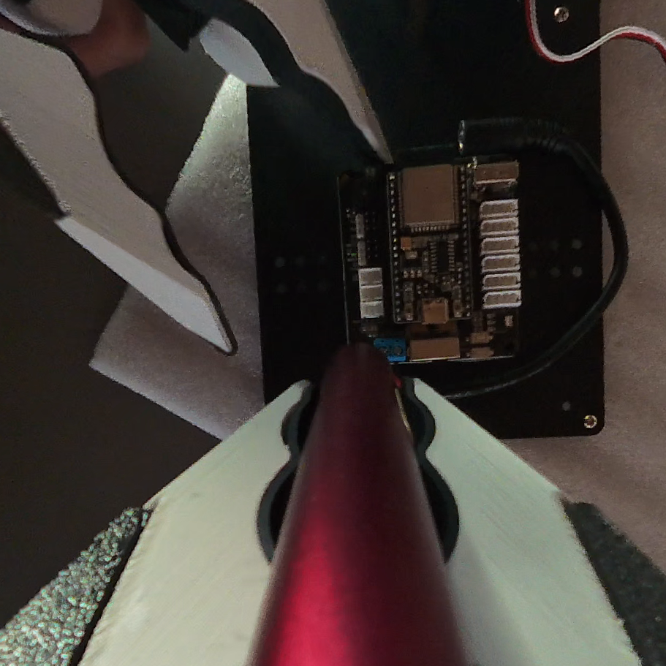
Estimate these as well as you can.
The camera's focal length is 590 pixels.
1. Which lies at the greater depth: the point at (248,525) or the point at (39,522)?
My answer is the point at (39,522).
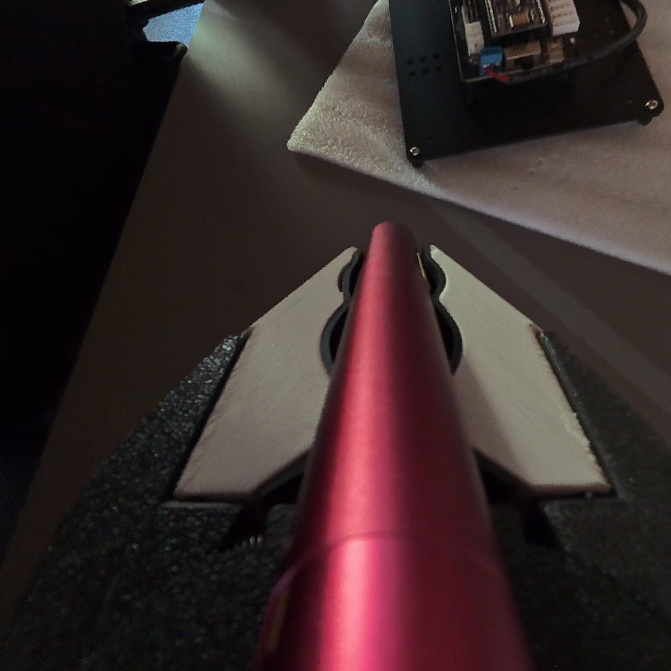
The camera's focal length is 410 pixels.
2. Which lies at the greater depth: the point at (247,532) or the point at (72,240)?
My answer is the point at (72,240).
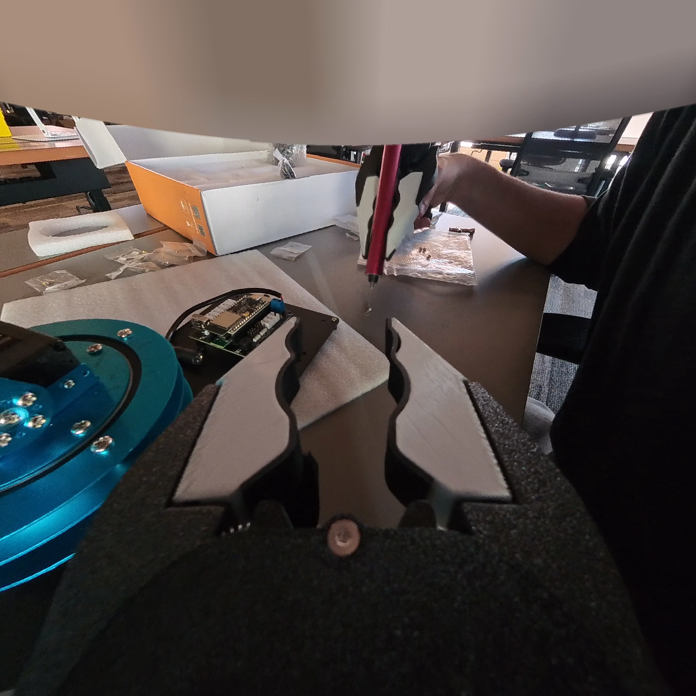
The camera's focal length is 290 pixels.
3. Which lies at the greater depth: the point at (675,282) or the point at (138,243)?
My answer is the point at (138,243).
